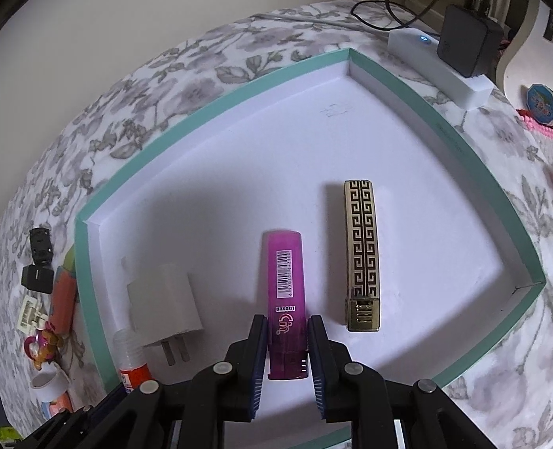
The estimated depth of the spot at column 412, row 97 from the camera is 13.8 cm.
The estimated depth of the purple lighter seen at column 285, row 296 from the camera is 11.8 cm.
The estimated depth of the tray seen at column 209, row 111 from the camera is 17.1 cm.
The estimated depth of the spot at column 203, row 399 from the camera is 5.6 cm.
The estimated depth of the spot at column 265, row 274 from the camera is 14.1 cm.
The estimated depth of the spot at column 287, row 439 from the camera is 10.2 cm.
